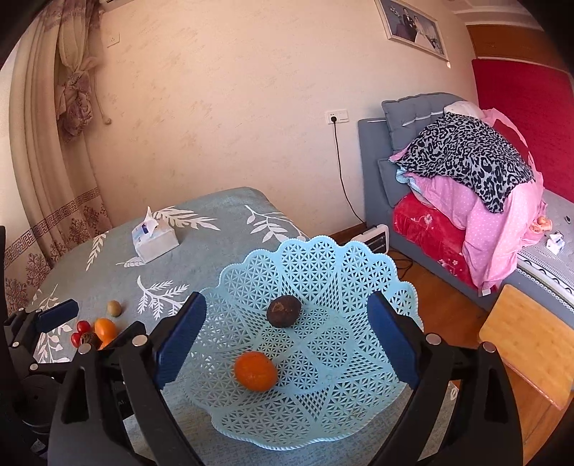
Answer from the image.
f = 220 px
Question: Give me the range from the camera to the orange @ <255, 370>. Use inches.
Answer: 6.1 inches.

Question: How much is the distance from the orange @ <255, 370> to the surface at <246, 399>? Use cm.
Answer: 3.4 centimeters.

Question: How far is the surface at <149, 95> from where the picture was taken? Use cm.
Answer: 84.7 centimeters.

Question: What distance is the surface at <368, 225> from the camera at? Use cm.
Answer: 162.5 centimeters.

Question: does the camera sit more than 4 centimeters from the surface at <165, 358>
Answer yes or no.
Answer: Yes.

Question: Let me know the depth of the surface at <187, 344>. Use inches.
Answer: 3.3 inches.

